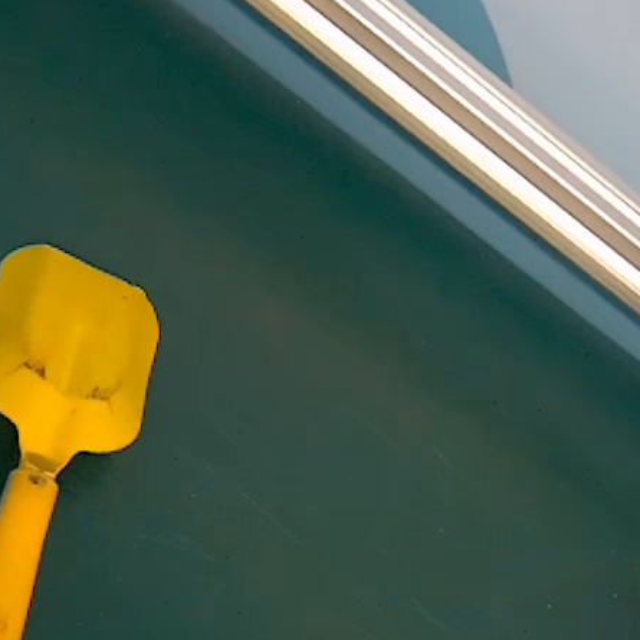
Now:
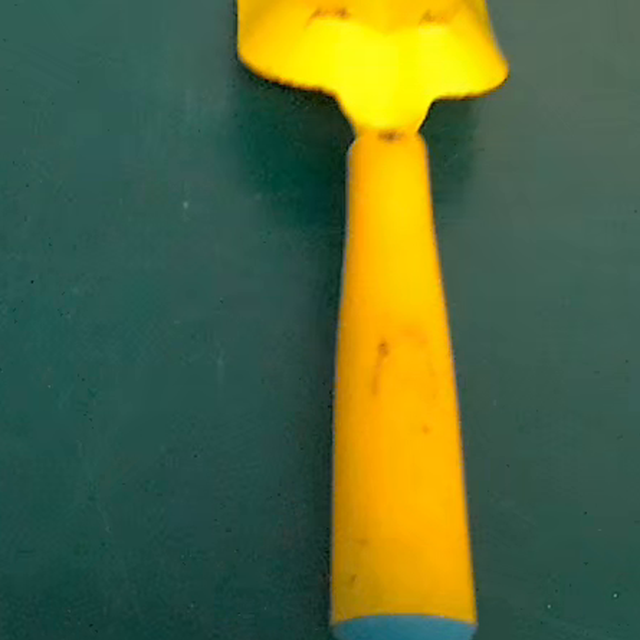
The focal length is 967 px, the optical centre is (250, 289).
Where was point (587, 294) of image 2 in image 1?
[133, 594]
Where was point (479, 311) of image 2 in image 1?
[62, 587]
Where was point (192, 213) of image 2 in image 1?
out of view
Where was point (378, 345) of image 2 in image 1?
out of view
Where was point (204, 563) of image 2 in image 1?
out of view
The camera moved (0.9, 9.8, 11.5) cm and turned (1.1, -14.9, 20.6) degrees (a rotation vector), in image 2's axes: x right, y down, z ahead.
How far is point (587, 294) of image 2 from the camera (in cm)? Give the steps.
Match in image 1: (133, 594)
Lens distortion: small, but non-square pixels can throw off triangulation
Estimated depth ~ 21.8 cm
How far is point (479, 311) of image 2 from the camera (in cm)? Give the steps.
Match in image 1: (62, 587)
Lens distortion: small, but non-square pixels can throw off triangulation
Estimated depth ~ 21.4 cm
